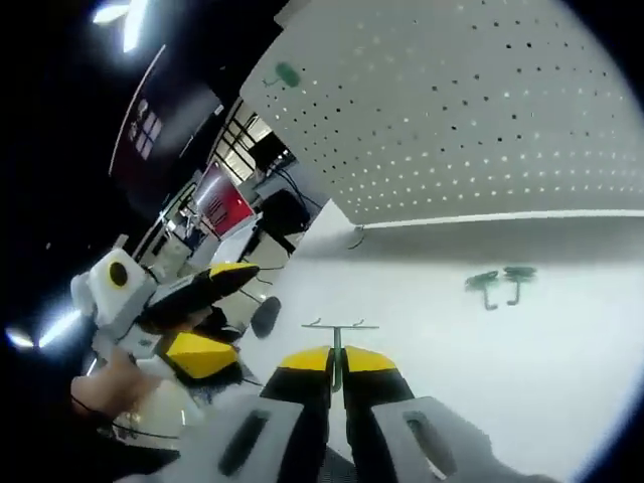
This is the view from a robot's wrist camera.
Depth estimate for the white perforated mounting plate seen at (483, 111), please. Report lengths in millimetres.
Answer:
around 150 millimetres
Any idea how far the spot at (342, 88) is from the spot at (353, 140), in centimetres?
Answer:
around 8.3 centimetres
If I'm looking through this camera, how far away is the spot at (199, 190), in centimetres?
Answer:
around 69.4 centimetres
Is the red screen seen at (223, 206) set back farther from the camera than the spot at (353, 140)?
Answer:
yep
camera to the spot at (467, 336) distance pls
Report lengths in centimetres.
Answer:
around 18.8 centimetres
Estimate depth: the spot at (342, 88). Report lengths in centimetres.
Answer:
around 21.2 centimetres
